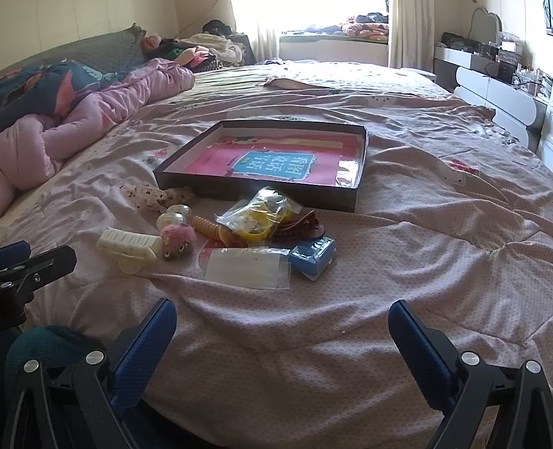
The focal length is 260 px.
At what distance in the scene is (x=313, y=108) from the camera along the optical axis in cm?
60.1

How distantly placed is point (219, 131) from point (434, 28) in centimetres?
290.7

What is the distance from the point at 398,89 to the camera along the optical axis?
32.72 inches

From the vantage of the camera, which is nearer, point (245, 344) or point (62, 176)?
point (245, 344)

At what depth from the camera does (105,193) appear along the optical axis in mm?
401

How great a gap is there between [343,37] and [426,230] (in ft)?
9.442

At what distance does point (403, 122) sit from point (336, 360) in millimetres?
568

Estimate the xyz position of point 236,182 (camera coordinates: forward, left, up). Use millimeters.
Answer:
(328, 51, 53)

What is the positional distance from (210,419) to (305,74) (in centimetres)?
130.5

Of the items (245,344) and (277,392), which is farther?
(245,344)

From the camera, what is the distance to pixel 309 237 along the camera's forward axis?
9.89 inches

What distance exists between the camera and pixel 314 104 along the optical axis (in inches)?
26.73

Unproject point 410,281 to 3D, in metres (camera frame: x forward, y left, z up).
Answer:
(0.219, -0.126, -0.053)

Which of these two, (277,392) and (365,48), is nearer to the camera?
(277,392)

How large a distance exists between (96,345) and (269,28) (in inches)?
119.48

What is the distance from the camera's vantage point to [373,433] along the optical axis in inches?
5.12

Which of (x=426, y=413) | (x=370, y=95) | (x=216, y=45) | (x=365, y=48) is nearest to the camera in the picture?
(x=426, y=413)

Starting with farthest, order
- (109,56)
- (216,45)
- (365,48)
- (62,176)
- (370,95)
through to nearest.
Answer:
(365,48)
(216,45)
(109,56)
(370,95)
(62,176)

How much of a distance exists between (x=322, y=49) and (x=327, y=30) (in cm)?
26.7

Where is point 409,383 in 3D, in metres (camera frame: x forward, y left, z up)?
(0.148, -0.097, -0.116)

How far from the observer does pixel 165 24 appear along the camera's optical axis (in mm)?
2120

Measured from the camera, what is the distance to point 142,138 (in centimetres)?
60.9

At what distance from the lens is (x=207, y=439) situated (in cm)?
16.4
